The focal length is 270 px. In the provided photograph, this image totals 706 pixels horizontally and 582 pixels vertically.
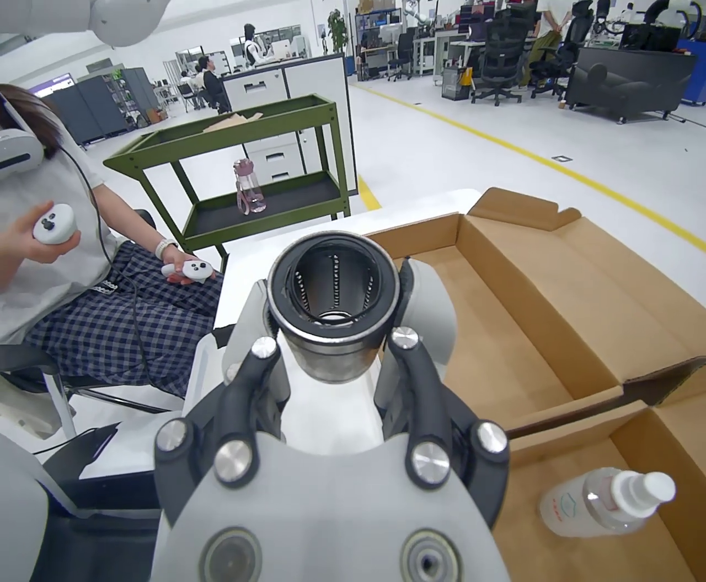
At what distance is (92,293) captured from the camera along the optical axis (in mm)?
591

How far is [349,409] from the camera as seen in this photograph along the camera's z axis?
314 mm

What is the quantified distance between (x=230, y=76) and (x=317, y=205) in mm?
1065

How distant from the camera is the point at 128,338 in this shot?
54.5 cm

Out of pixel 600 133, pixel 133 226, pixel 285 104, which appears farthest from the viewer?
pixel 600 133

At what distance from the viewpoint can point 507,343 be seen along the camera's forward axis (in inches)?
13.00

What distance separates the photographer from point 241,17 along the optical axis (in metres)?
4.72

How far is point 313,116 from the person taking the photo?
0.80 metres

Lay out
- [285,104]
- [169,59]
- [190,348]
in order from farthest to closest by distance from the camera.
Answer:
1. [169,59]
2. [285,104]
3. [190,348]

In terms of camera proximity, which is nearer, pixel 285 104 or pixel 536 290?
pixel 536 290

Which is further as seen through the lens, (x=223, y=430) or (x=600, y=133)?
(x=600, y=133)

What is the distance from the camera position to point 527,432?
8.44 inches

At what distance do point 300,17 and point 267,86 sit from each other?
5318 mm

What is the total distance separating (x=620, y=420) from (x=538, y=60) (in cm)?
487.7

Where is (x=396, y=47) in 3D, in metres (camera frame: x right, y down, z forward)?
(1.033, -4.473, 4.822)

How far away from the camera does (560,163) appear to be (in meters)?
1.95

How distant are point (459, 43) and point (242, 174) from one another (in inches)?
163.00

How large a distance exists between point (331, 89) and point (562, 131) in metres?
2.45

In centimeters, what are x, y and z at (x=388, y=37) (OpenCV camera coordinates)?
(87.9, -466.9, 482.1)

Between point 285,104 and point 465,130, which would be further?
point 465,130

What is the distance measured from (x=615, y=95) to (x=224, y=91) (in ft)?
12.09

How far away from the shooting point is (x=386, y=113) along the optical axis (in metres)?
3.71

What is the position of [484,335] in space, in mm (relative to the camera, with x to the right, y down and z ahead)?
(188, 74, 344)
